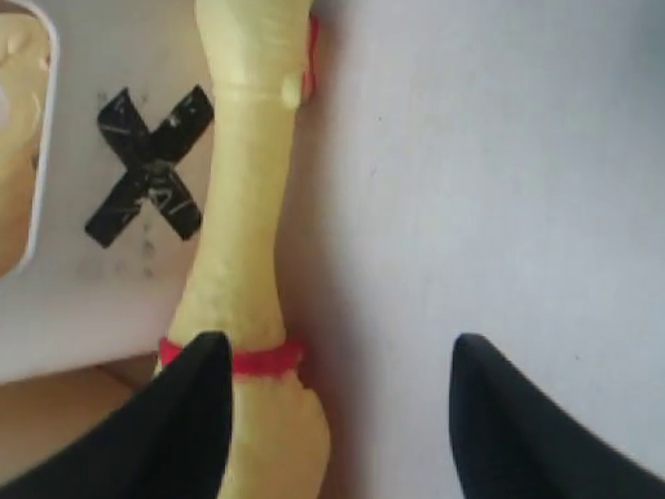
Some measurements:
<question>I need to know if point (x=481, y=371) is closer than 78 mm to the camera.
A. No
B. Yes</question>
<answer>A. No</answer>
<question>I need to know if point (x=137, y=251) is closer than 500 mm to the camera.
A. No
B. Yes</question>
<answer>B. Yes</answer>
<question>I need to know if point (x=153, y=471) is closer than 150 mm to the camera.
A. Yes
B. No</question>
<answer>A. Yes</answer>
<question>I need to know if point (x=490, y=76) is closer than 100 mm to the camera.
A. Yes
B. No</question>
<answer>B. No</answer>
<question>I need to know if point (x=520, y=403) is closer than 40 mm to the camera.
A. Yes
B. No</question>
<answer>B. No</answer>
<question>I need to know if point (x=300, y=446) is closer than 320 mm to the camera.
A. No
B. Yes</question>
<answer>B. Yes</answer>
